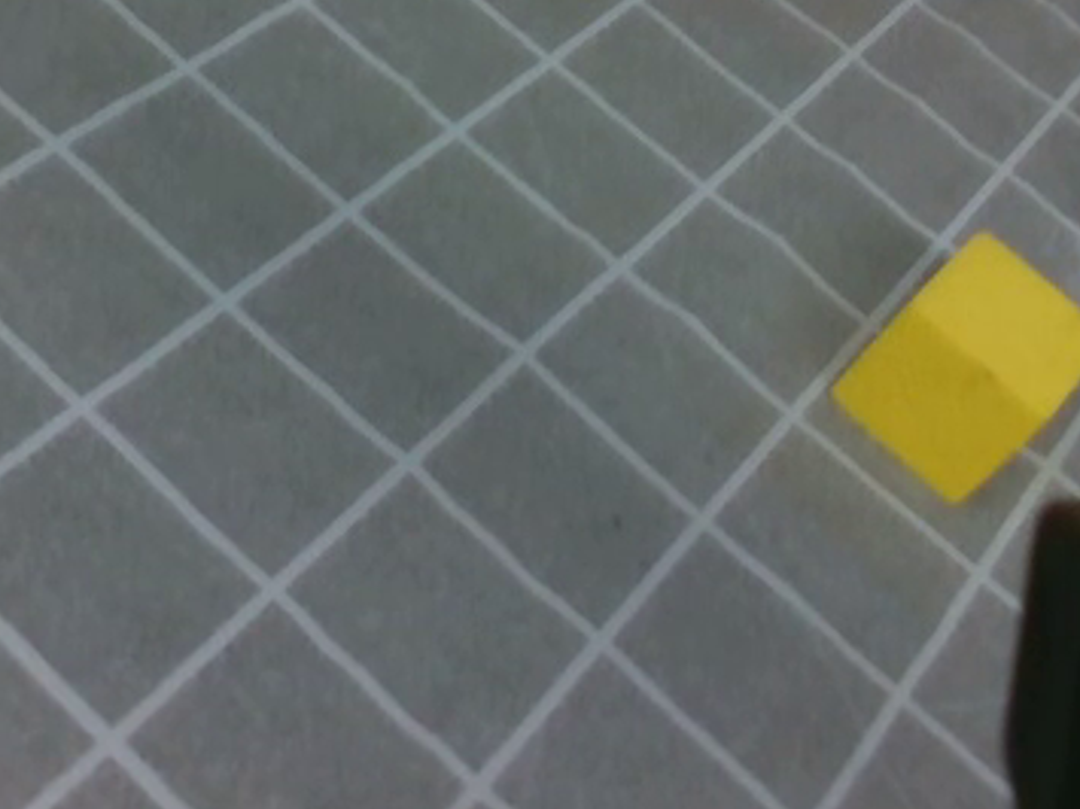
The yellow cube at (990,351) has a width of 3.4 centimetres.
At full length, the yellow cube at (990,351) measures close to 4.9 centimetres.
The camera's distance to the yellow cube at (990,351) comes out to 37.9 centimetres.
